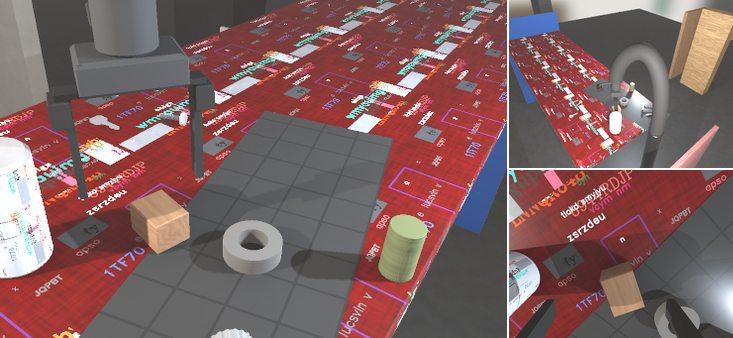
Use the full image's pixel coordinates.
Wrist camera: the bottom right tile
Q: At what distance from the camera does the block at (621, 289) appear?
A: 7.0 inches
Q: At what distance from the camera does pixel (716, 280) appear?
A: 8.8 inches
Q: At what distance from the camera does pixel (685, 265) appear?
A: 8.5 inches
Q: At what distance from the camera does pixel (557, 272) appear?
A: 8.1 inches
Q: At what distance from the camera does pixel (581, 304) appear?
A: 8.7 inches
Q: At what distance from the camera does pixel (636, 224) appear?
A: 7.8 inches
